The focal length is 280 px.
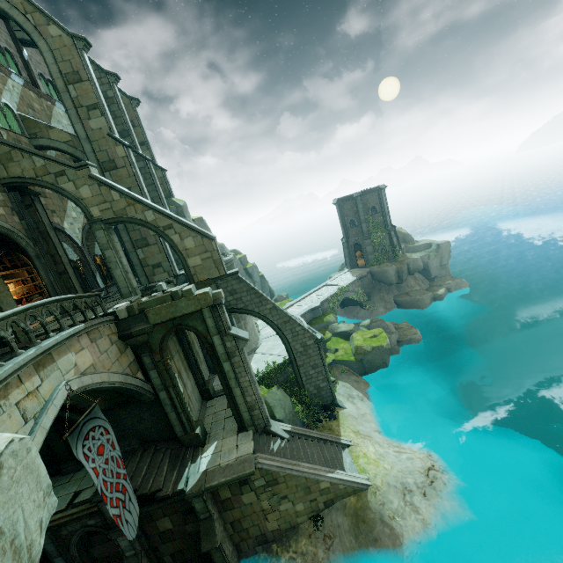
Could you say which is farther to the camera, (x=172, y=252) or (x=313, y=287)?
(x=313, y=287)

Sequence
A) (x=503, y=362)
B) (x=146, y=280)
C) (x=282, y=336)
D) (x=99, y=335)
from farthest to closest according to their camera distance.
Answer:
(x=503, y=362), (x=146, y=280), (x=282, y=336), (x=99, y=335)

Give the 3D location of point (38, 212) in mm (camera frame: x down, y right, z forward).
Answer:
(-3749, -13204, 15281)

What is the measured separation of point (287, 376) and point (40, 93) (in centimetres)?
2750

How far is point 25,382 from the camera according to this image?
7785mm

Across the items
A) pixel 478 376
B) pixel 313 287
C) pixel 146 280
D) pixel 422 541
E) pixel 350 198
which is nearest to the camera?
pixel 422 541

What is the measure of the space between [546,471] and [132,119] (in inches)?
1511

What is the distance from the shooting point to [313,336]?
1850 centimetres

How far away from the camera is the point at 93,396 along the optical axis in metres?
12.7

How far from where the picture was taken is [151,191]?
23312 mm

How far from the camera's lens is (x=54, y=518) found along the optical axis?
11.6 metres

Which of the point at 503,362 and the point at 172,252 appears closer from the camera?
the point at 172,252

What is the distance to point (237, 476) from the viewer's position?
40.2ft

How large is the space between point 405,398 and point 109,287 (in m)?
24.3

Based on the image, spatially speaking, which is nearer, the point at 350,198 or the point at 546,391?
the point at 546,391

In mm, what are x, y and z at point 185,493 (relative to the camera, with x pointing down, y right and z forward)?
(9168, -4157, 12148)

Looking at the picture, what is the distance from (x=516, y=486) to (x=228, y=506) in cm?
1384

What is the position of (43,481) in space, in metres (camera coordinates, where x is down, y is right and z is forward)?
(3.42, -4.06, 4.81)

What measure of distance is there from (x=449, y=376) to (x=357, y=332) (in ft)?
31.7

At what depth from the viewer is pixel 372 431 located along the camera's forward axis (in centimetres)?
1825

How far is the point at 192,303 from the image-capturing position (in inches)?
510

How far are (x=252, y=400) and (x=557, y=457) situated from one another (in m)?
16.6

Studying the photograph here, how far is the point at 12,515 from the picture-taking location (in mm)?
4133
